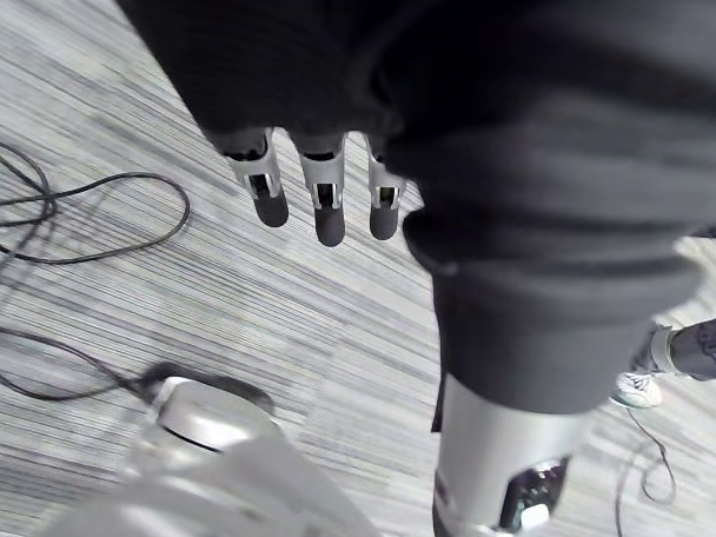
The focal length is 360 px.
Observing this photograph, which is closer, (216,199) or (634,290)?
(634,290)

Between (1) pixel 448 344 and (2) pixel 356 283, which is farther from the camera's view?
(2) pixel 356 283

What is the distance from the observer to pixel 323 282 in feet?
1.963

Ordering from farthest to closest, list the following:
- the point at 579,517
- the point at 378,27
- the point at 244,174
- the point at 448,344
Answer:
1. the point at 579,517
2. the point at 244,174
3. the point at 448,344
4. the point at 378,27

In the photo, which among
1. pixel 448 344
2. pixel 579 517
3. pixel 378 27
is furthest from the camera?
pixel 579 517

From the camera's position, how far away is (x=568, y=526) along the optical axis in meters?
0.772

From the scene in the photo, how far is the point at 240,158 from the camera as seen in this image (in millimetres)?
147

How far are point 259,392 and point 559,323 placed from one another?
0.552m

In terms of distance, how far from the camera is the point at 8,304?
17.83 inches

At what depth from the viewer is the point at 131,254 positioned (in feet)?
1.646

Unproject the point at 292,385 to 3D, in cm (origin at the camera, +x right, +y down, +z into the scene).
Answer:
(-10.4, 18.8, 57.0)

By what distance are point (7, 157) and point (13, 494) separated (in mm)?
415

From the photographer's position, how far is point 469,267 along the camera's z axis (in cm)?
6.9

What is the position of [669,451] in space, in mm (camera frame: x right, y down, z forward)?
(849, 499, 917)

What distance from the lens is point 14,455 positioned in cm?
44.3

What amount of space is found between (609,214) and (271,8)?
0.223 feet

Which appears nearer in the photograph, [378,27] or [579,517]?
[378,27]

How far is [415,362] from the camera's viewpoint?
2.142 ft

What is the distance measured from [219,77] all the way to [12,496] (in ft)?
2.032

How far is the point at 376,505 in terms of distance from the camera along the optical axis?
2.004 ft

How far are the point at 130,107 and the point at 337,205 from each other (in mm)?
475

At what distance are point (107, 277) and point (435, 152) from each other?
1.805ft

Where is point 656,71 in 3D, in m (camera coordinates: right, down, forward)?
(0.040, -0.026, 0.047)
